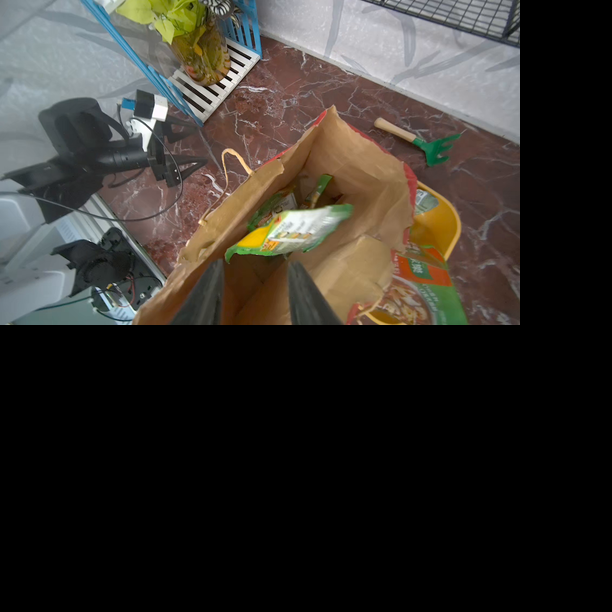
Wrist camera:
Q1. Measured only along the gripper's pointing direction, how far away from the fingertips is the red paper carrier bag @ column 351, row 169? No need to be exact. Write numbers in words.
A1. Seventeen centimetres

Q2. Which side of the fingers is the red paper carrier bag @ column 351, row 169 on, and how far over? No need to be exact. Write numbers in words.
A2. Right by fourteen centimetres

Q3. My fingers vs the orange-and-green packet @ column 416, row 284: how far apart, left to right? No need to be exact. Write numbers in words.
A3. Right by twenty-seven centimetres

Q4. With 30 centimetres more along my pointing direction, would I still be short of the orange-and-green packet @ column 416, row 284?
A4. Nope

